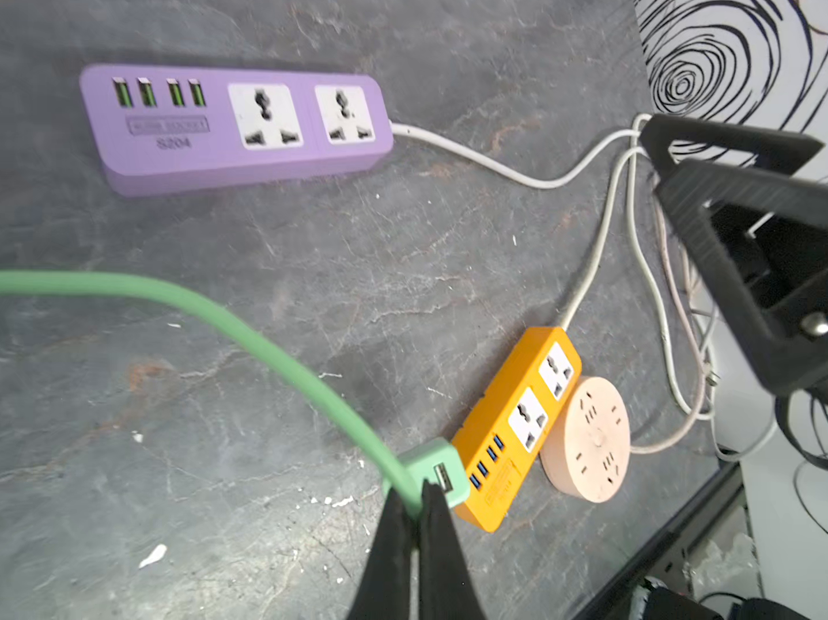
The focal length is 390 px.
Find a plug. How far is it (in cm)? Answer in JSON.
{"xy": [502, 434], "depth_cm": 28.2}
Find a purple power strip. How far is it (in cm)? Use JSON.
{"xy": [191, 129], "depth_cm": 19.3}
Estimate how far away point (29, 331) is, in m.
0.174
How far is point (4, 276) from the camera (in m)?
0.171
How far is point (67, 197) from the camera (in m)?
0.187
